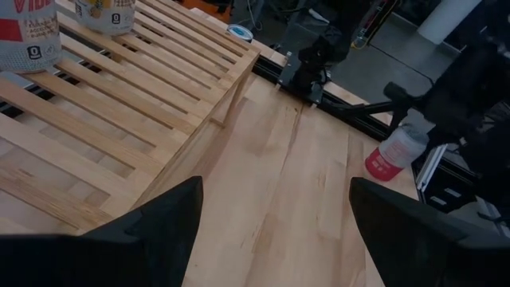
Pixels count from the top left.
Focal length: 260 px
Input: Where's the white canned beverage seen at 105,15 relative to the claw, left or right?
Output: Left
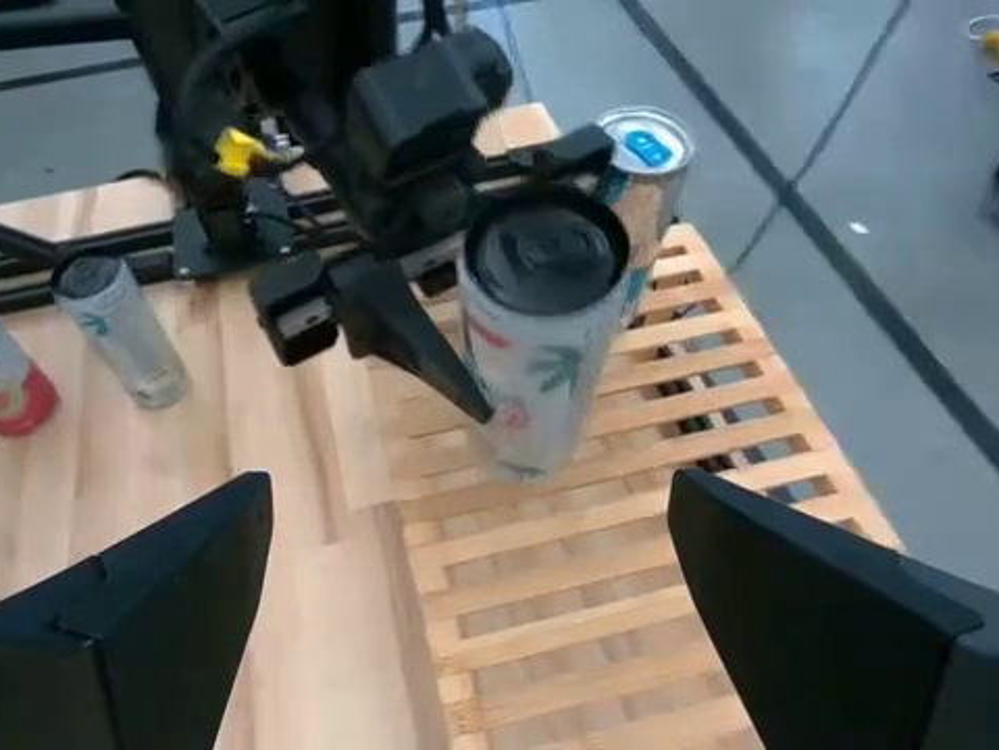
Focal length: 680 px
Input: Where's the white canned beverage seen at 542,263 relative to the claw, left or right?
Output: Right
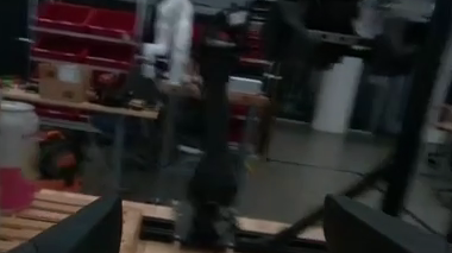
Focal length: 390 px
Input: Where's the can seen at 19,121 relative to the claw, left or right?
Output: Left
